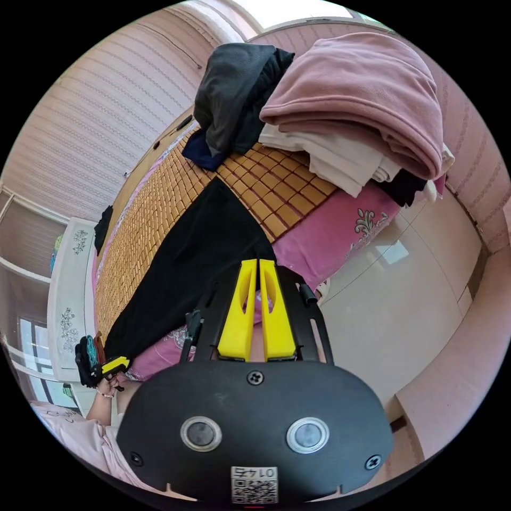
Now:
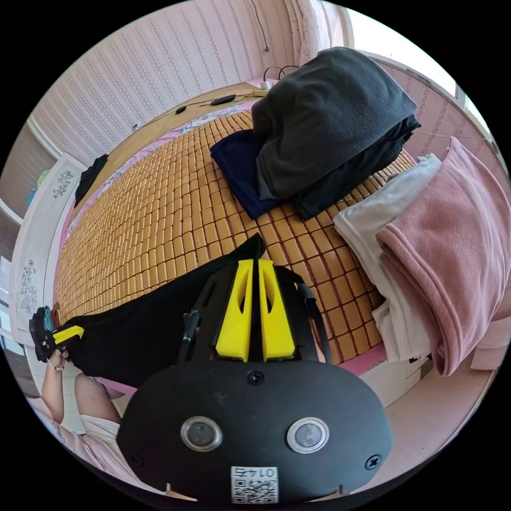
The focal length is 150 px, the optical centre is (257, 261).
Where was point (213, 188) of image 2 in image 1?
[190, 173]
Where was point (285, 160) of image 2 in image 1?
[217, 129]
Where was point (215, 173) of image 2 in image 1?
[190, 165]
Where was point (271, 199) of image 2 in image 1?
[218, 153]
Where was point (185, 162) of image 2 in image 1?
[170, 172]
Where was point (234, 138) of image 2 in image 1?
[192, 138]
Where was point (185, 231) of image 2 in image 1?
[178, 202]
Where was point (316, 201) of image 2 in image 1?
[246, 139]
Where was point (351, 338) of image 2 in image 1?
[301, 196]
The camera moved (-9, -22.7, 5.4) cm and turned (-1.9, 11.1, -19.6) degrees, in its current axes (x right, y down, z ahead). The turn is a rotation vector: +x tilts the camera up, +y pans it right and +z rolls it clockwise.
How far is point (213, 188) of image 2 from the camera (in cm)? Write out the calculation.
Same point in image 1: (190, 173)
Lens distortion: too large to triangulate
Estimated depth ≈ 35.1 cm
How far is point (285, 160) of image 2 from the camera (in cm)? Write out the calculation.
Same point in image 1: (217, 129)
Lens distortion: too large to triangulate
Estimated depth ≈ 23.6 cm
